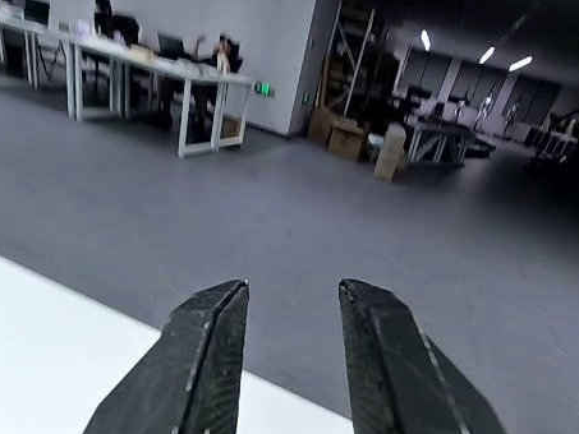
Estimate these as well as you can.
Q1. depth from camera for the surface at (237,284)
Answer in cm. Just the number.
A1. 8.8

Q2. How far are the surface at (216,324) and the surface at (177,336) from each other? Answer in cm. Just the number.
A2. 0.7

Q3. Say the depth of the surface at (359,397). Answer in cm. Just the number.
A3. 7.3

Q4. How far back from the lens is the surface at (385,372)? Answer in cm. Just the number.
A4. 5.9

Q5. Let me know the depth of the surface at (228,309). Answer in cm. Just the number.
A5. 7.6

Q6. For this image, determine the depth of the surface at (216,324). Answer in cm. Just the number.
A6. 7.0

Q7. Could you estimate how far the surface at (359,313) is from the camera? Answer in cm. Just the number.
A7. 7.5

Q8. Compute the norm of the vector from the surface at (228,309) to the surface at (237,284). Answer in cm. Just the number.
A8. 1.3

